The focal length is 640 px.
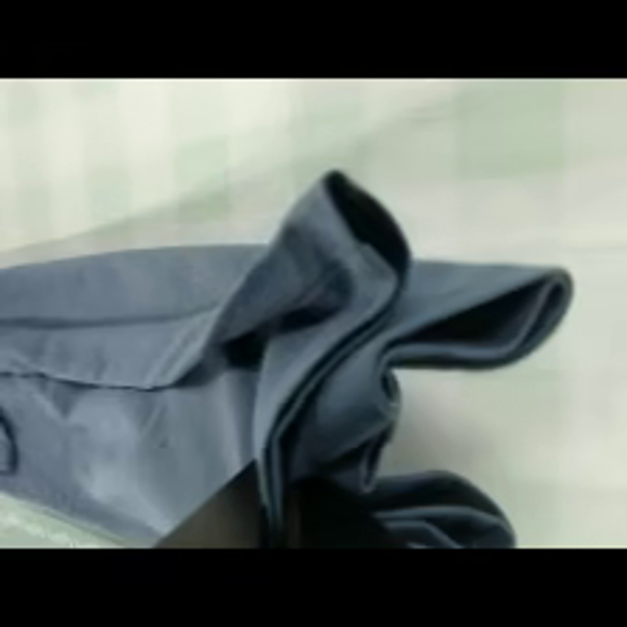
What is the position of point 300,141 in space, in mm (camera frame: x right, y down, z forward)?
(13, -95, 294)

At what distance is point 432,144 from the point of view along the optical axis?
0.255m

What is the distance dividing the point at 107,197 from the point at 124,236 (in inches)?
1.04

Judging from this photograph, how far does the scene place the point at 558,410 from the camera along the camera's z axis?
250mm

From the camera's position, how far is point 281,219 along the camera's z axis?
310 millimetres

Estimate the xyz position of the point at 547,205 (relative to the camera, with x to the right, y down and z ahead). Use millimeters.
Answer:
(100, -52, 234)

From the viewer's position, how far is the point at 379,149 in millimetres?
270

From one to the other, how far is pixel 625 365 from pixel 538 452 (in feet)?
0.159

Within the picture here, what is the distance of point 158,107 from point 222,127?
0.048m

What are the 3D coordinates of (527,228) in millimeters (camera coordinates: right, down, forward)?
(95, -45, 240)

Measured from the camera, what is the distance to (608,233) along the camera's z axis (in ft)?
0.736

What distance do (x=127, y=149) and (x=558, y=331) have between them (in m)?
0.253

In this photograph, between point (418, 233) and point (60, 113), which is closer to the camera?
point (418, 233)

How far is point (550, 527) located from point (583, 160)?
0.143 m

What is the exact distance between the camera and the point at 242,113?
0.311m

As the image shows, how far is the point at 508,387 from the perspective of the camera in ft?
0.852

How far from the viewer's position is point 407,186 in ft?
0.872

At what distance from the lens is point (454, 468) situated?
28.1 centimetres

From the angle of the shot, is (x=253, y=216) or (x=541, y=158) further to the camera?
(x=253, y=216)

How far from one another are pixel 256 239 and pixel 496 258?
122mm

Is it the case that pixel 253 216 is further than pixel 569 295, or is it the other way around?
pixel 253 216
